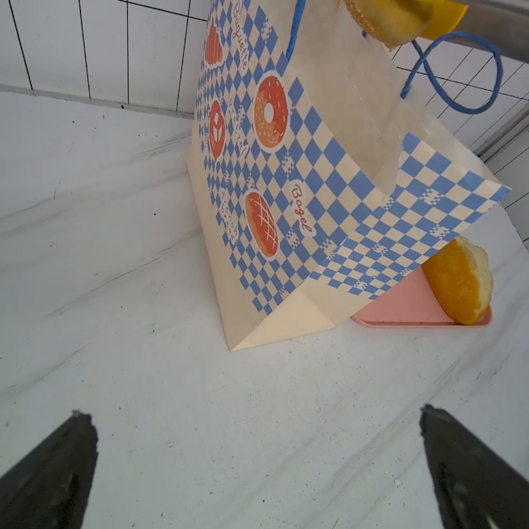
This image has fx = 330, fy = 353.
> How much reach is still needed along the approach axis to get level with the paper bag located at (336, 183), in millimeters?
Around 105 mm.
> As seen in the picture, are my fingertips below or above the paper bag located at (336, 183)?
Below.
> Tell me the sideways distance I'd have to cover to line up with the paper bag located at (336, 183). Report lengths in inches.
Right by 1.9 in.
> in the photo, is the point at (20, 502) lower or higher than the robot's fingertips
Lower.
